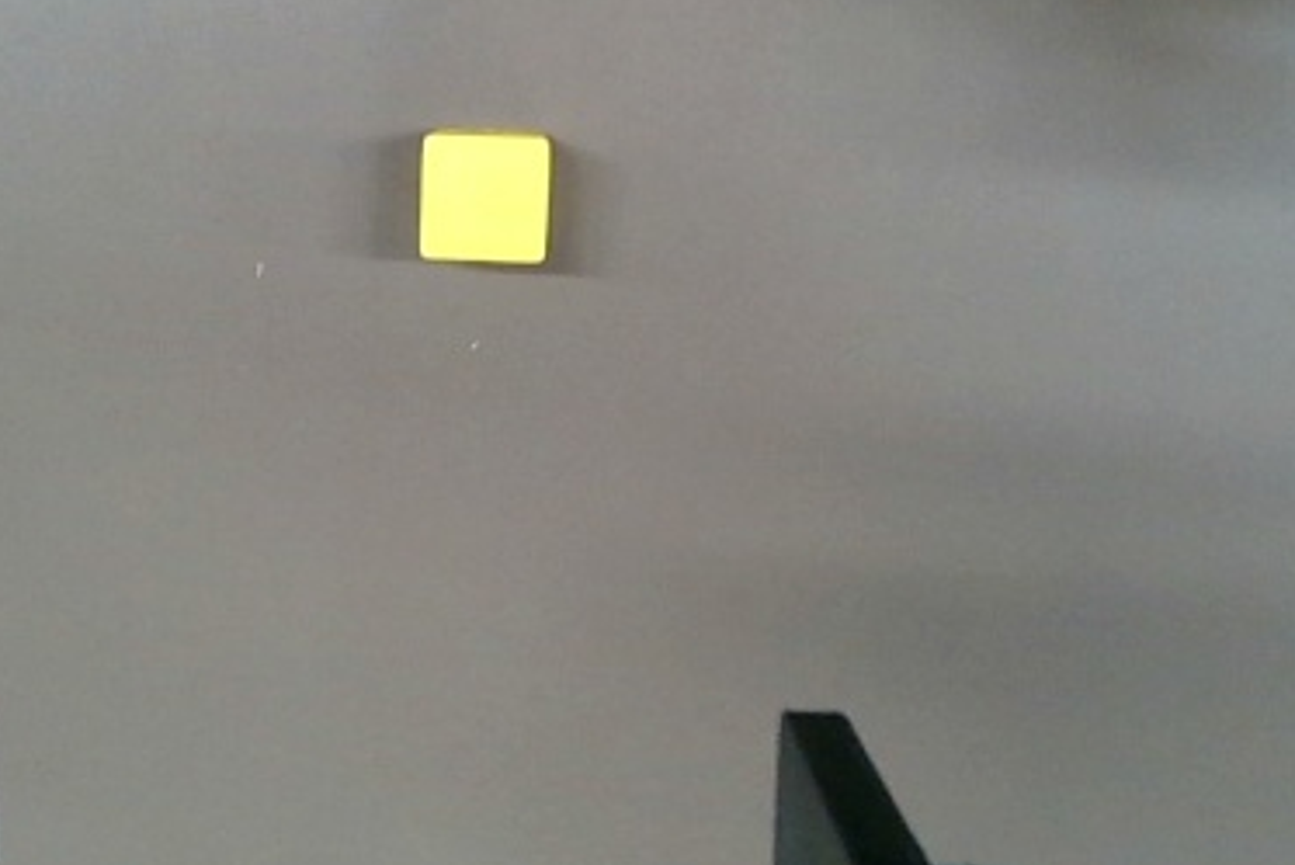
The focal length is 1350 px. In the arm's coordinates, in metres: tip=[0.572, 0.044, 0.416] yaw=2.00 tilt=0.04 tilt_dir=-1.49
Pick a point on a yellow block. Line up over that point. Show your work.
Yellow block: at (487, 178)
Going straight down, the gripper lands at: (487, 295)
Offset right in the image: about 0.002 m
Offset up in the image: about 0.052 m
Image right, in the arm's axes = (cos(yaw), sin(yaw)) = (cos(2.00), sin(2.00)) = (-0.416, 0.909)
Image up, in the arm's axes = (-sin(yaw), cos(yaw)) = (-0.909, -0.416)
Move = offset right * image right + offset up * image up = 0.002 * (-0.416, 0.909) + 0.052 * (-0.909, -0.416) = (-0.048, -0.020) m
Goal = tip + move = (0.572, 0.044) + (-0.048, -0.020) = (0.524, 0.024) m
Distance to move = sqrt((-0.048)^2 + (-0.020)^2) = 0.052 m
Already lined up (within 0.02 m)? 0.052 >= 0.02, so no
